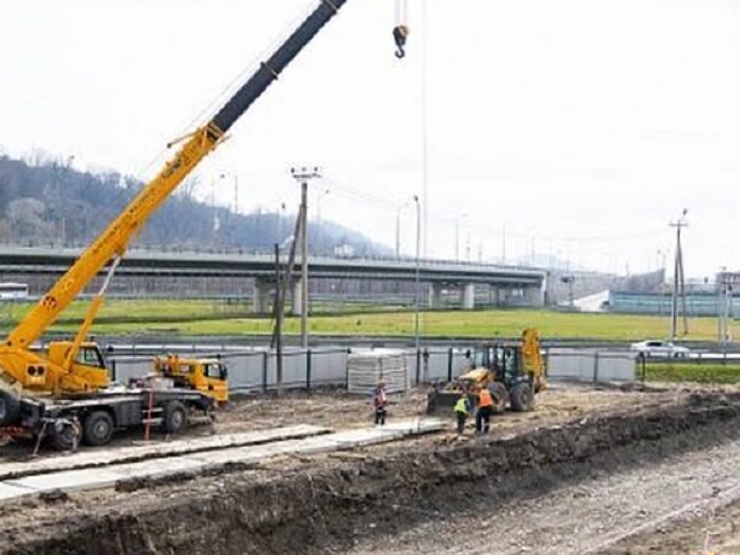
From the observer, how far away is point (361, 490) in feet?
74.9

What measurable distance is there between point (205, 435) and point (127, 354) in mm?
14094

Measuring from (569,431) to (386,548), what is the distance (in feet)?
32.2

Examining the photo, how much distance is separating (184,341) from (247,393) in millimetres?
18973

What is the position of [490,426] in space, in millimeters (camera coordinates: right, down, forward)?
(3236, 4012, 31380)

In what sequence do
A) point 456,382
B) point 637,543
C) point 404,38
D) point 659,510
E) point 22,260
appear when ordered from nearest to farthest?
point 637,543
point 659,510
point 404,38
point 456,382
point 22,260

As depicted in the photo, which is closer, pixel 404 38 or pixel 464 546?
pixel 464 546

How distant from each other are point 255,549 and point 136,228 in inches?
424

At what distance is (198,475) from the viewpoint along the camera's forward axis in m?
23.3

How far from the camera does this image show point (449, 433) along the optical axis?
30226 mm

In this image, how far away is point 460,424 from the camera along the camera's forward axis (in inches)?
1158

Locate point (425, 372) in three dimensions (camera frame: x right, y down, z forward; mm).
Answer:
(2038, 3536, 43147)

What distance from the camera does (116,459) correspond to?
24.9m

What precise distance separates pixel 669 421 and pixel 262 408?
39.0ft

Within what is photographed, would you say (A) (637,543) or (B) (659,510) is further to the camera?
(B) (659,510)

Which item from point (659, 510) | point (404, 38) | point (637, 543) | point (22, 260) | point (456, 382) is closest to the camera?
point (637, 543)

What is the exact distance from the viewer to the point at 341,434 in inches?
1178

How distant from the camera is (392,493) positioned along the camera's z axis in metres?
23.4

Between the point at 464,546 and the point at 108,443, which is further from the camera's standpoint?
the point at 108,443

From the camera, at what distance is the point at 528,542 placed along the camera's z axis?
20.9 metres

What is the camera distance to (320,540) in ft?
68.5

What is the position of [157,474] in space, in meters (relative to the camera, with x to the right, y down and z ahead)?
(-4.23, 3.92, 22.99)

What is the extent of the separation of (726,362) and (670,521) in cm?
3260
